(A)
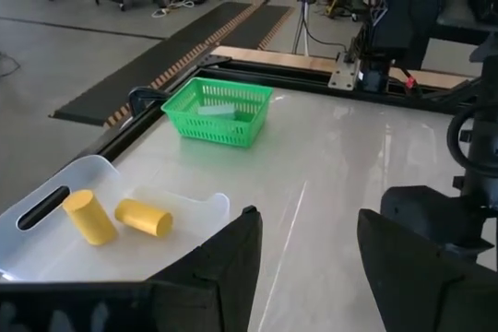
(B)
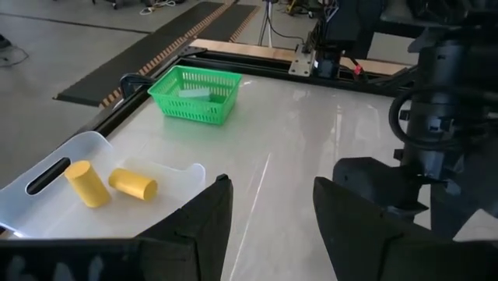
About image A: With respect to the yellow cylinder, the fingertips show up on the right side of the frame.
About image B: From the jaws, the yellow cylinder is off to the left as seen in the photo.
